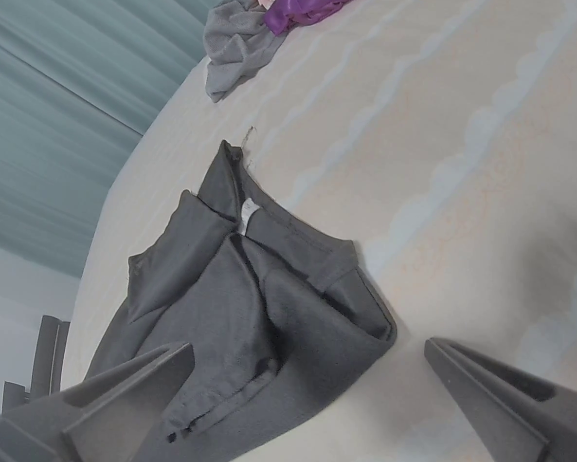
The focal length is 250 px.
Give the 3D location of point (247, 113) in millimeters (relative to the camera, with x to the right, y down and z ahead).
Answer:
(-51, -143, 287)

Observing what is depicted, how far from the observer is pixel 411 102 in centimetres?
13.4

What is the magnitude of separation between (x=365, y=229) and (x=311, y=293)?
0.142 ft

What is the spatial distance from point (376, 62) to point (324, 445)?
25.1 centimetres

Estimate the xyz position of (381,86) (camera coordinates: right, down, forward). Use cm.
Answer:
(6.6, -10.3, 15.6)

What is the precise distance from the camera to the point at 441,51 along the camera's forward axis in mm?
129

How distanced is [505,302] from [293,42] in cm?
37.8

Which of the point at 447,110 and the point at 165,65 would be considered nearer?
the point at 447,110

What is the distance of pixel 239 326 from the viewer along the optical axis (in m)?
0.141

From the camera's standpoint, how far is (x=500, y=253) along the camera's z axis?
0.079 metres

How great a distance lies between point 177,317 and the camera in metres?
0.203

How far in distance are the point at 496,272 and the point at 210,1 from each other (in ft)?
5.650

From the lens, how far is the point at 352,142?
0.156 meters

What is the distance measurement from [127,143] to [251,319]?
181.8 cm

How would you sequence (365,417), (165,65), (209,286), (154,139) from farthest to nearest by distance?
(165,65) → (154,139) → (209,286) → (365,417)

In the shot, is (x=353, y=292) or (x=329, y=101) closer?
(x=353, y=292)

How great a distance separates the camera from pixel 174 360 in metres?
0.079

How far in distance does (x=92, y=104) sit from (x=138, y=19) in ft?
1.933

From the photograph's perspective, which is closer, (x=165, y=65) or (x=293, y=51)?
(x=293, y=51)

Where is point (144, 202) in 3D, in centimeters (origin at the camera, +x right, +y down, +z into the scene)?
(-28.8, -5.4, 46.3)

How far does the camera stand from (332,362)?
0.102 metres

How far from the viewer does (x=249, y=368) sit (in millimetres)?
125

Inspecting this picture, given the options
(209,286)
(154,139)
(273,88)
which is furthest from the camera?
(154,139)
